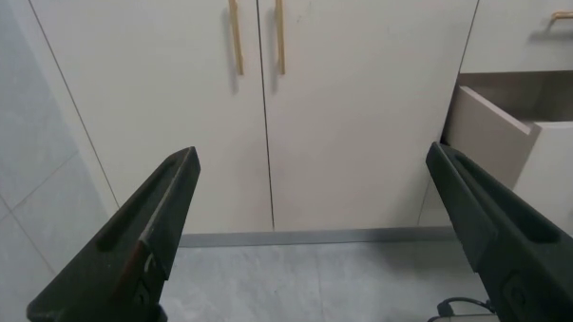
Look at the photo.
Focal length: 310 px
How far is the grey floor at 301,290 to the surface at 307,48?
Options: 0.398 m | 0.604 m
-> 0.604 m
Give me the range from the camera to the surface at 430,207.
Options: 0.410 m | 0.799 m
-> 0.799 m
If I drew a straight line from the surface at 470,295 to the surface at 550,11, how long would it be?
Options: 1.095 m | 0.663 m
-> 0.663 m
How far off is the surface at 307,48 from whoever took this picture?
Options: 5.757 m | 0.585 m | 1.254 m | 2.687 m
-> 0.585 m
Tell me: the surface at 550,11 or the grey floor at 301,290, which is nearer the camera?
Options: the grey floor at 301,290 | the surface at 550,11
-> the surface at 550,11
